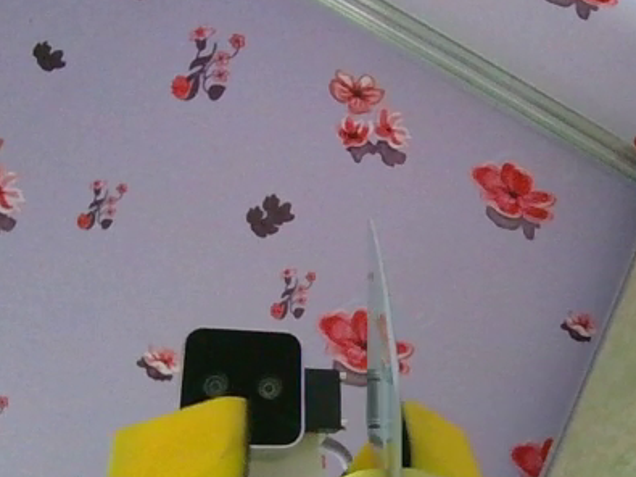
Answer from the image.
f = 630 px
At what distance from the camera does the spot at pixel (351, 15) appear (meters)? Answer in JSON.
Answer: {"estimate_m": 0.828}
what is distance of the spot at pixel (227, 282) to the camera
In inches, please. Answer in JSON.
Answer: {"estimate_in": 29.4}
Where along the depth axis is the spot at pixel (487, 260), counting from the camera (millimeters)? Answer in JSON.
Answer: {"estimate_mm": 772}
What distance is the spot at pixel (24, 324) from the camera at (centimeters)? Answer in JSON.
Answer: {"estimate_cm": 71.7}
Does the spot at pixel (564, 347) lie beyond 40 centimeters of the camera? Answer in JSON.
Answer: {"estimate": true}
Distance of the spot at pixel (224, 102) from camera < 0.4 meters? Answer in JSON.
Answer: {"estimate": false}
